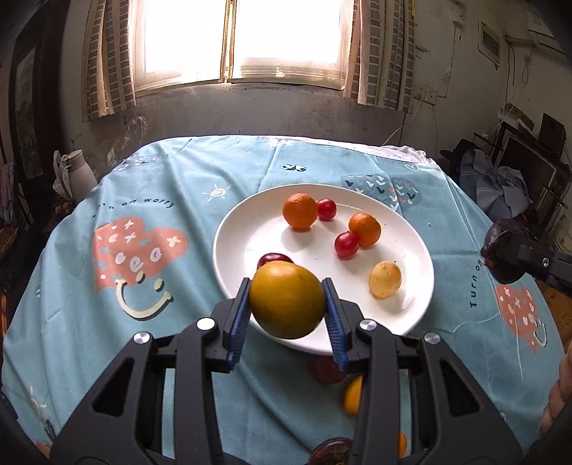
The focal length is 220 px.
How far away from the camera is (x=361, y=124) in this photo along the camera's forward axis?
988 mm

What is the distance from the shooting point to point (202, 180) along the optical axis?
0.37 metres

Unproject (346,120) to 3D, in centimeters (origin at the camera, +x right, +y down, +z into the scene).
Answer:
(30.2, -53.0, 97.8)

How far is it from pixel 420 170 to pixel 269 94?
748 mm

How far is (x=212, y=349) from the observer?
0.07m

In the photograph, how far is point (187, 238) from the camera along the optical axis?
10.16 inches

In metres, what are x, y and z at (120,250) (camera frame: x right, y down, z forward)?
(-0.219, 0.031, 0.228)

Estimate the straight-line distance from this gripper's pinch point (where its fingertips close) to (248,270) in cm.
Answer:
11.0

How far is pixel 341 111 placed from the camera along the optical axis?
37.24 inches

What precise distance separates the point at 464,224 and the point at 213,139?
2.064 ft

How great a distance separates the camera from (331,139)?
3.430ft

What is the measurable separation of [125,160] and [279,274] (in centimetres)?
57.3

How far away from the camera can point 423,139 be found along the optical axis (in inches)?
39.83

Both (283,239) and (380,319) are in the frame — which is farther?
(283,239)

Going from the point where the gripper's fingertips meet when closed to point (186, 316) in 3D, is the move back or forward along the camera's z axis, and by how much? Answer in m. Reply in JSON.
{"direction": "forward", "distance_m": 0.055}

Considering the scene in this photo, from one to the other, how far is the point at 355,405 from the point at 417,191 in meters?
0.39

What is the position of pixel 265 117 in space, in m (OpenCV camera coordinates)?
(-0.098, -0.517, 0.949)

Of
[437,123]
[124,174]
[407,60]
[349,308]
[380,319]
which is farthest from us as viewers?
[437,123]

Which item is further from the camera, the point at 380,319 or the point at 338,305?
the point at 380,319

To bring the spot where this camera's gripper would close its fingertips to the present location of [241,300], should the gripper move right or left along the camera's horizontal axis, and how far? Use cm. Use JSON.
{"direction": "left", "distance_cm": 2.0}

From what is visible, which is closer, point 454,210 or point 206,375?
point 206,375

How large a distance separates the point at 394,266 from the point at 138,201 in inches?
15.39

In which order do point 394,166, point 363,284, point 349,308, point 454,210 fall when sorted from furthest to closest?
point 394,166 > point 454,210 > point 363,284 > point 349,308

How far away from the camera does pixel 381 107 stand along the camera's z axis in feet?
2.52

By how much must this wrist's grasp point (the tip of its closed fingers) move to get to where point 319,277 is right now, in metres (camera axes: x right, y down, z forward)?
(0.037, 0.021, 0.106)

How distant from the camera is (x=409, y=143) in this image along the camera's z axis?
102.2 cm

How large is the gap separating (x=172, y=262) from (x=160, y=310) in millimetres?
60
